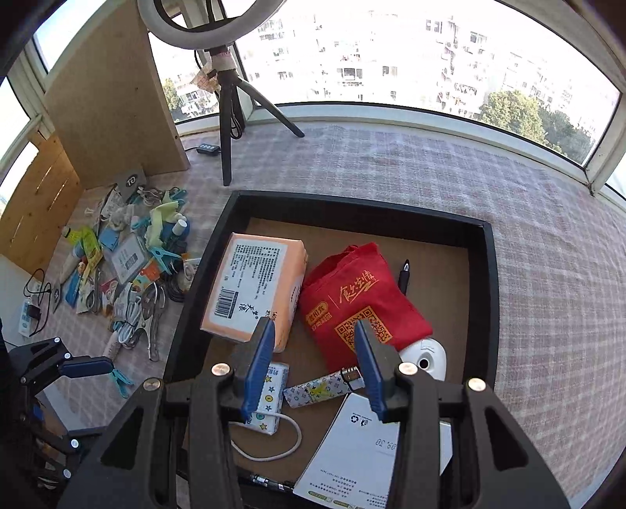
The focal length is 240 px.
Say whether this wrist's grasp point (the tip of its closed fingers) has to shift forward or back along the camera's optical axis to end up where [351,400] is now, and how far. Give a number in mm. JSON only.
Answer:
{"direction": "forward", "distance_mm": 54}

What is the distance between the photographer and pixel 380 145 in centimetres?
36.7

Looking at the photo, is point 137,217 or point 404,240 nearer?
point 404,240

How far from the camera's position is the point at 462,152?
0.344 meters

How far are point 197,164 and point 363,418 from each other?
495mm

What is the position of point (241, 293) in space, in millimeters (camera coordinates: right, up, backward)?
(-70, -31, -225)

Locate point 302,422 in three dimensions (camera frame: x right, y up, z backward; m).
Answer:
(-0.012, -0.165, -0.207)

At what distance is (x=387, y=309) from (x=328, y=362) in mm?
74

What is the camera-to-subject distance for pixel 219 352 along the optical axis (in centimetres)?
25.1

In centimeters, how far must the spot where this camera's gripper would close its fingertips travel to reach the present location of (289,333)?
12.9

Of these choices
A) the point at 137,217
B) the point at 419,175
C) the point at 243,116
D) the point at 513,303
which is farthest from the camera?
the point at 243,116

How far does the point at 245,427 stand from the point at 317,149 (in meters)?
0.415

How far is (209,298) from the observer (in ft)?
0.756

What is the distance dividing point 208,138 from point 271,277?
1.383 ft

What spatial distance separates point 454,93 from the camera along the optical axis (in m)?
0.316

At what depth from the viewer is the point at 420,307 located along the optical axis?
0.803ft

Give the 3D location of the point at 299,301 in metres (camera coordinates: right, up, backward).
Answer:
(-0.015, -0.041, -0.247)

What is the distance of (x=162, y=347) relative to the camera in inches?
10.39

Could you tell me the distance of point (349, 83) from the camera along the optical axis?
365mm

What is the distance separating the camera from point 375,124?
0.396m

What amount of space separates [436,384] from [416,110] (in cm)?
48.9

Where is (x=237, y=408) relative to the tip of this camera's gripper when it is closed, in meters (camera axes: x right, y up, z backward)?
(-0.025, -0.009, 0.068)

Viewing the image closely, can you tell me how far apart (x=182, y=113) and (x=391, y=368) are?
678mm

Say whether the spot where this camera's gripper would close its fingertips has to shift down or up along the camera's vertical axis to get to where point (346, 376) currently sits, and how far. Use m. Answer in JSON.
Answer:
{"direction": "down", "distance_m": 0.065}

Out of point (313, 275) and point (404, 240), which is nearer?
point (313, 275)

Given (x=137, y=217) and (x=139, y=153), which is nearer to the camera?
(x=137, y=217)

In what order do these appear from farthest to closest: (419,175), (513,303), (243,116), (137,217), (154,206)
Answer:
(243,116) → (154,206) → (137,217) → (419,175) → (513,303)
